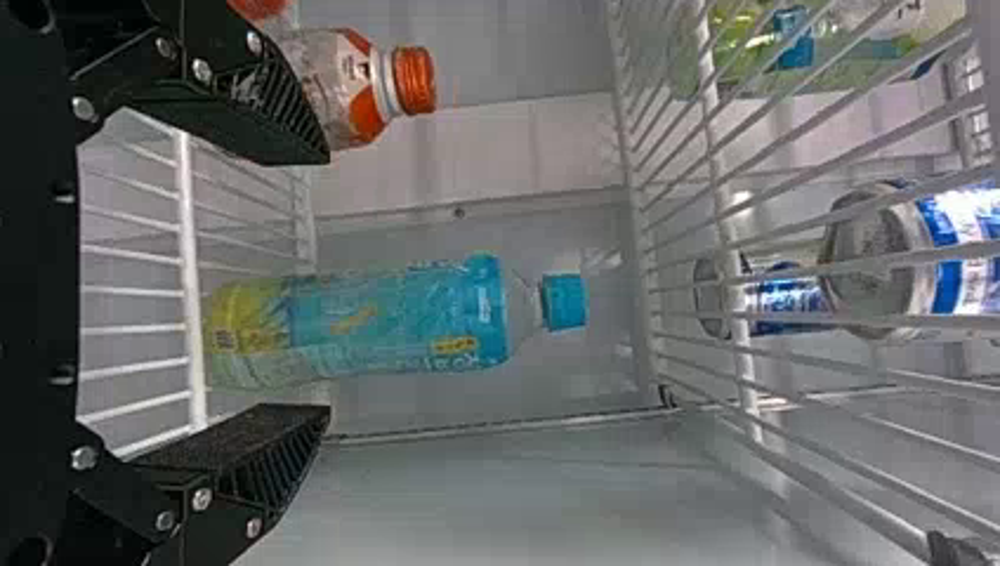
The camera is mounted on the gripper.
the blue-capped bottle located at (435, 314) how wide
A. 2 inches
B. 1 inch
A. 2 inches
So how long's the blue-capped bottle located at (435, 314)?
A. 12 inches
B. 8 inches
B. 8 inches
